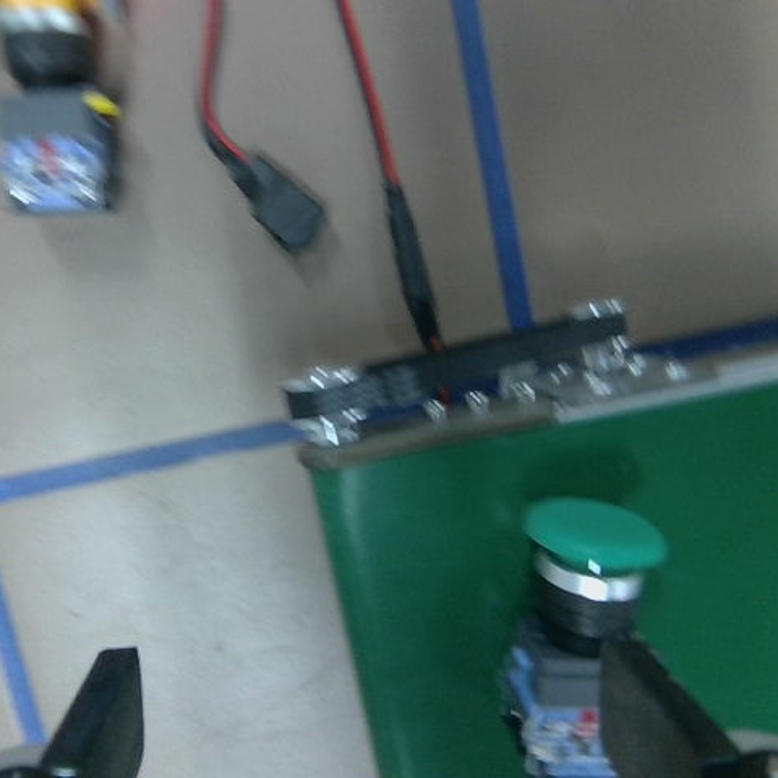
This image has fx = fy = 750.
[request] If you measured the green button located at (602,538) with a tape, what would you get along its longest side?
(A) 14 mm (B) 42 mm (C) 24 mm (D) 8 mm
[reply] (B)
